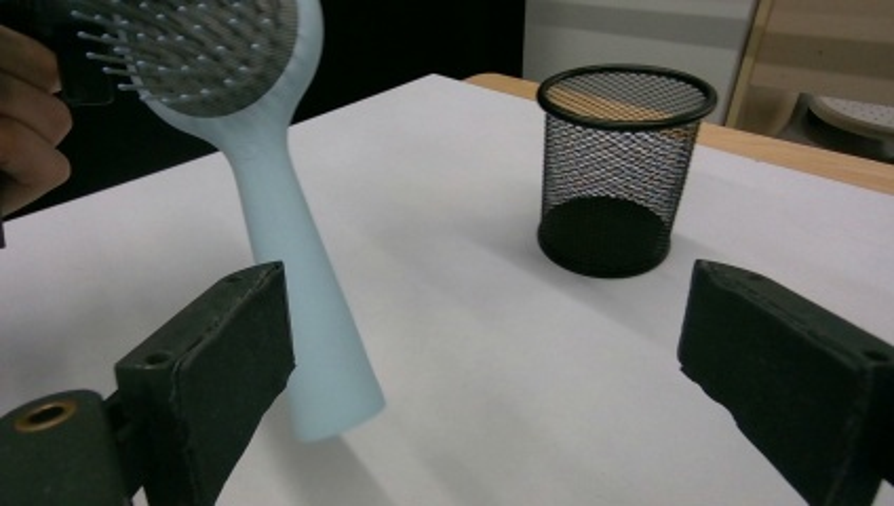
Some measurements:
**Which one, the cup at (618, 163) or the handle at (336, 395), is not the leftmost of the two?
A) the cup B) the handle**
A

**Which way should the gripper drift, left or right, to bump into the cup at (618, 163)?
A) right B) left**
A

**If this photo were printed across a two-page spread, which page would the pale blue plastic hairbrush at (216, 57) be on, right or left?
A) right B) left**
B

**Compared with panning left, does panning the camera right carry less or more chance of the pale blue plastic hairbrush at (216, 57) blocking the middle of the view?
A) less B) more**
A

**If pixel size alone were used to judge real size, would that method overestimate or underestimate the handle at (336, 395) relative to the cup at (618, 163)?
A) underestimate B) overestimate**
B

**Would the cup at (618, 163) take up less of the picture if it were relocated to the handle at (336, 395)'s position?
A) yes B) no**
B

